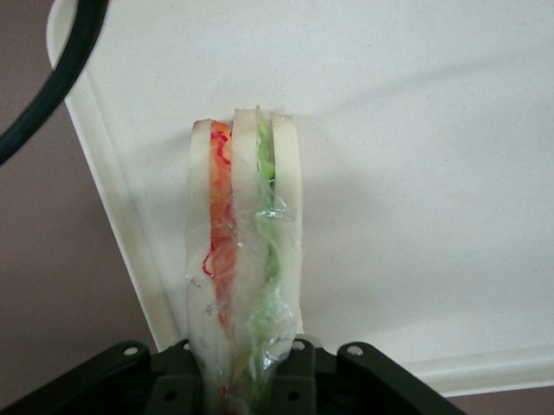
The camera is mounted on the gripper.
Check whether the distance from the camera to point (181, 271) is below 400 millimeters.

Yes

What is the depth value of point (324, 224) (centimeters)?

I'd say 19.1 centimeters.

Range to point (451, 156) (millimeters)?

177 millimeters, roughly.

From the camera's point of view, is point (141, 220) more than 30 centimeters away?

No

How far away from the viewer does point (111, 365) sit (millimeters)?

I'd say 104 millimeters.

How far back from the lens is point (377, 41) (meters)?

Approximately 0.165 meters.

